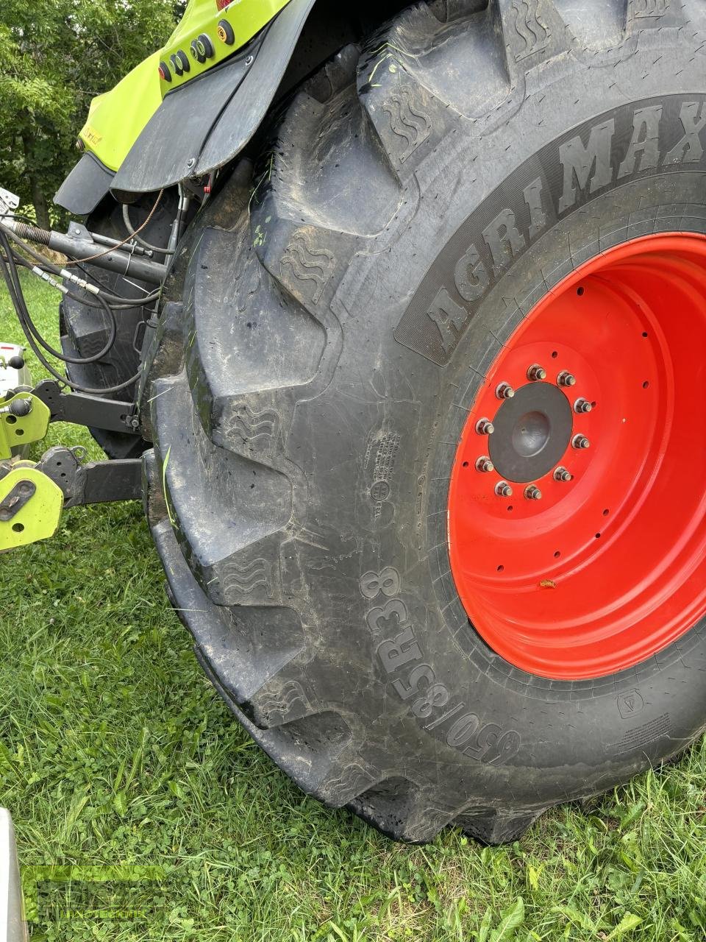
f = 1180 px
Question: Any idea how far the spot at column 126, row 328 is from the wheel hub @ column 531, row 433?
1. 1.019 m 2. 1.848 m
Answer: 2.

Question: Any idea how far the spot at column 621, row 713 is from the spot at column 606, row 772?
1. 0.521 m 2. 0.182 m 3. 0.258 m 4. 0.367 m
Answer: 2.

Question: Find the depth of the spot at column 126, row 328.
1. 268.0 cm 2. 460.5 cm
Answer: 2.

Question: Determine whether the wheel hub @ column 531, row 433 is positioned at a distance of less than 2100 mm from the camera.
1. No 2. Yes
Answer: 1.

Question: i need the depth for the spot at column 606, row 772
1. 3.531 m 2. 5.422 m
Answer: 1.

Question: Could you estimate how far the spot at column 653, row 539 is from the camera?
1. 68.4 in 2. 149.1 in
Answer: 2.

